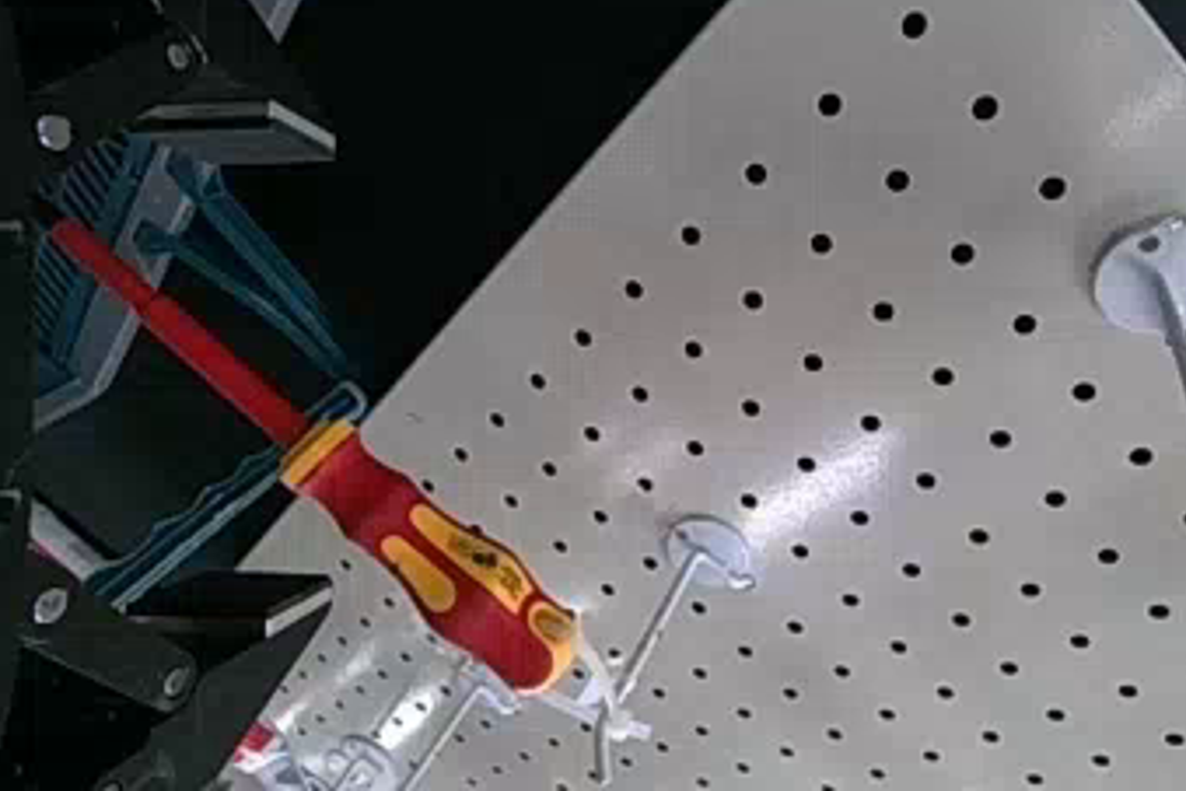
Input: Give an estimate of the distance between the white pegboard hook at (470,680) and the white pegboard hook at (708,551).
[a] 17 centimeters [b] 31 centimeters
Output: [a] 17 centimeters
